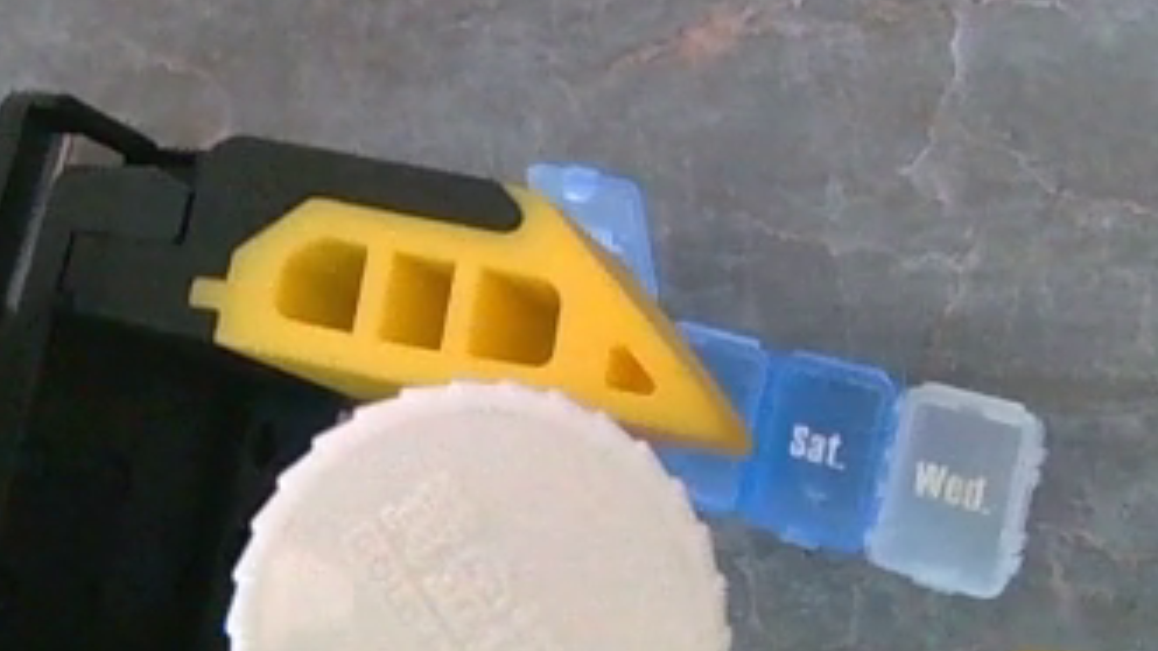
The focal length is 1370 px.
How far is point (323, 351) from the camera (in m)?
0.159
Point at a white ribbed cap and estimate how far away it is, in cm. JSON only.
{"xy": [477, 635], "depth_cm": 10.9}
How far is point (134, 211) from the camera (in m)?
0.168
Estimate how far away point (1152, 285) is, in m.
0.287
